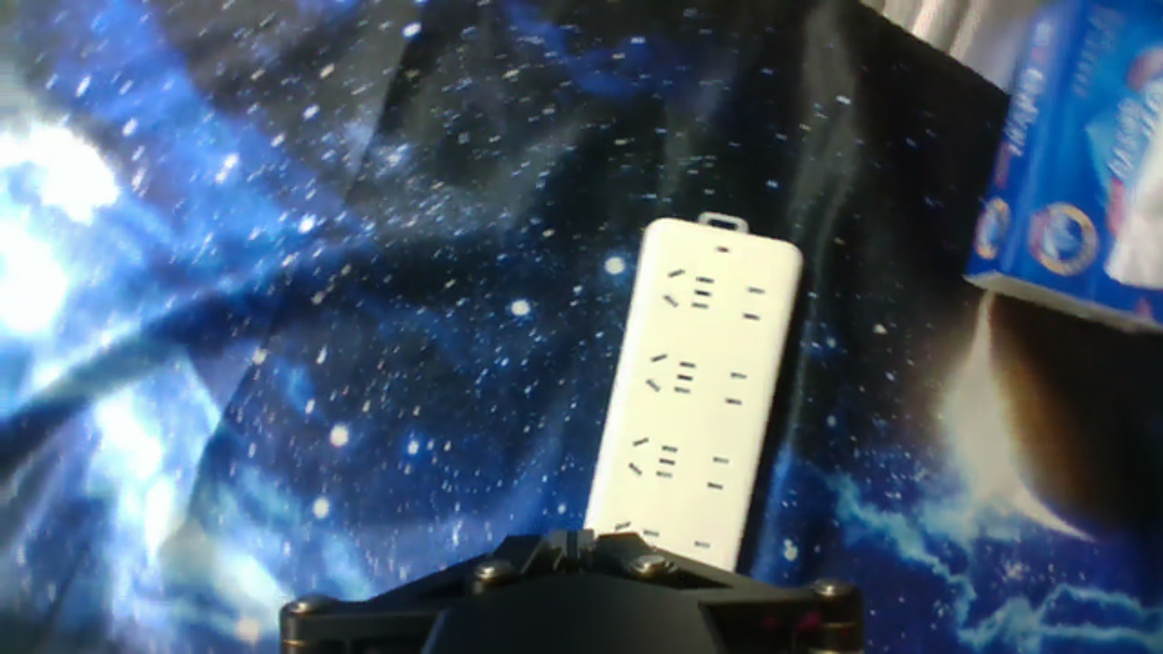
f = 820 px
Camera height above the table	42cm
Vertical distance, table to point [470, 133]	0cm
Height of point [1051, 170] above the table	4cm
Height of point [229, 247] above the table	0cm
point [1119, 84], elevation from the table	4cm
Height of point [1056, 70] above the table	3cm
